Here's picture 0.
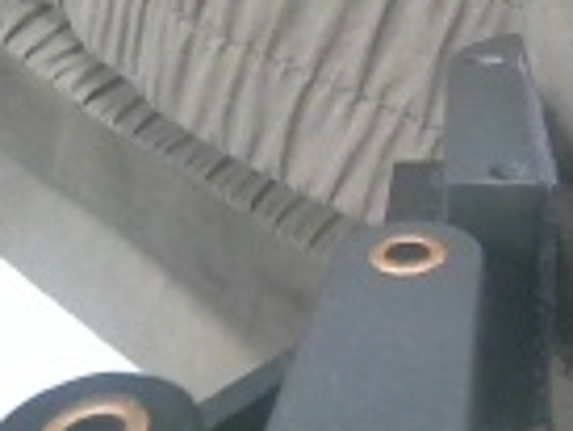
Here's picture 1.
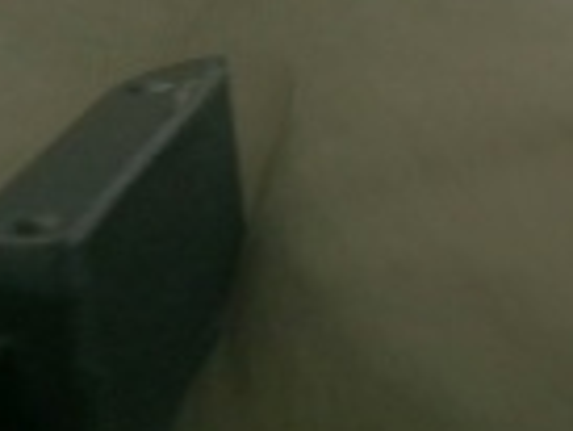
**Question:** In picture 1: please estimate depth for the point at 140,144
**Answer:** 8.8 cm

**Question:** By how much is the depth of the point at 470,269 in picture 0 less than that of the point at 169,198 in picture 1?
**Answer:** 2.1 cm

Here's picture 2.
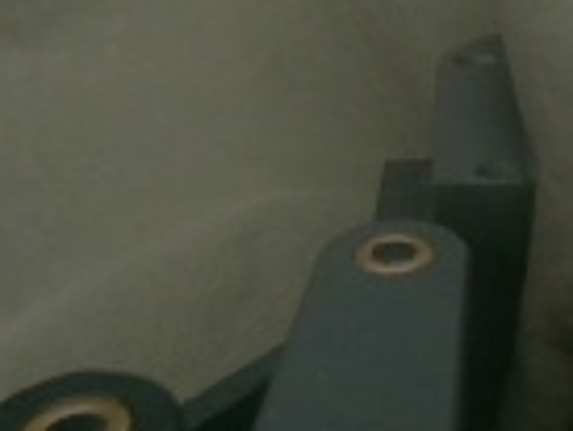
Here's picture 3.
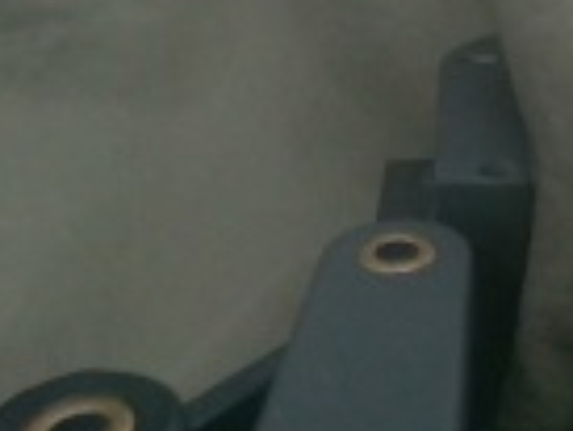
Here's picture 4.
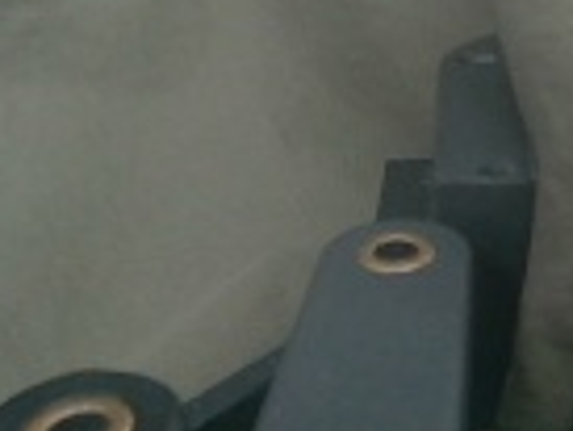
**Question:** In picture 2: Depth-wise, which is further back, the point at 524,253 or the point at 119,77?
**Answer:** the point at 119,77

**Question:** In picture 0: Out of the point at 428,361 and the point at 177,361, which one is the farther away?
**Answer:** the point at 177,361

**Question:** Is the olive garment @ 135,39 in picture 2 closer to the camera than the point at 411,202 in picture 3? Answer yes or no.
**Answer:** no

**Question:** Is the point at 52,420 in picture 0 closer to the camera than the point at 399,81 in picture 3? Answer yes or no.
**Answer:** yes

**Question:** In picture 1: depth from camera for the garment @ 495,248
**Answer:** 9.3 cm

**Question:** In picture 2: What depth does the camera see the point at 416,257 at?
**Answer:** 7.4 cm

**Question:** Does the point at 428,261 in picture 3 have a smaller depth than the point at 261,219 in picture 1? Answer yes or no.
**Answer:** yes

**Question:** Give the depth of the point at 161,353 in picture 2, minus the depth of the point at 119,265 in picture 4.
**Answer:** -4.1 cm

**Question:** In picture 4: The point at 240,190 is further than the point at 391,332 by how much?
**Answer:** 11.2 cm

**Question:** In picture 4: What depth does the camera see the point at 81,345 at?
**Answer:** 17.1 cm

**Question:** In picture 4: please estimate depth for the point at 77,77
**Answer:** 19.7 cm

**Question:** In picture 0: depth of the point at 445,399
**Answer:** 5.8 cm

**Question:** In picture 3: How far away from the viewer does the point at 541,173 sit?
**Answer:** 8.1 cm

